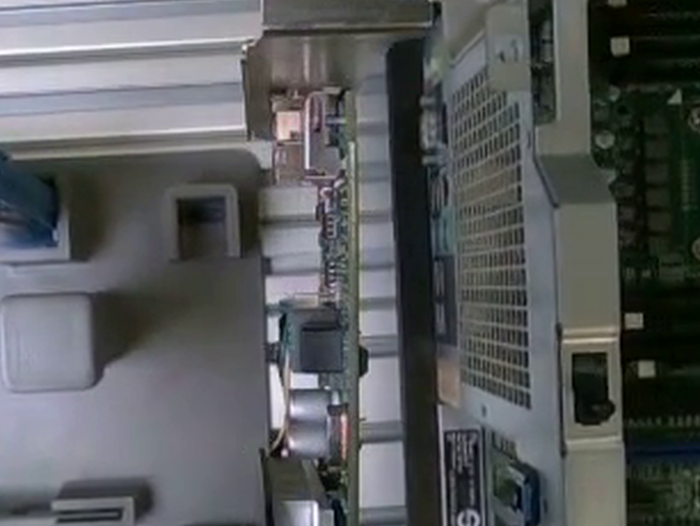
Input: Between the surface at 177,197 and the surface at 168,30, how far is it in cm? Round it.
Output: 9cm.
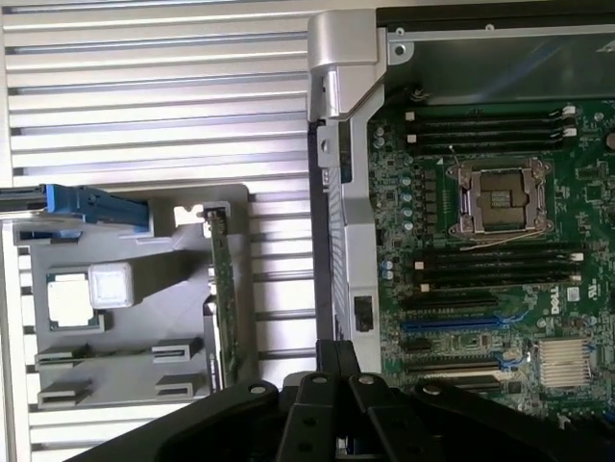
Input: Between the surface at 314,219 and the surface at 266,367, how far is it in cm? Round it.
Output: 16cm.
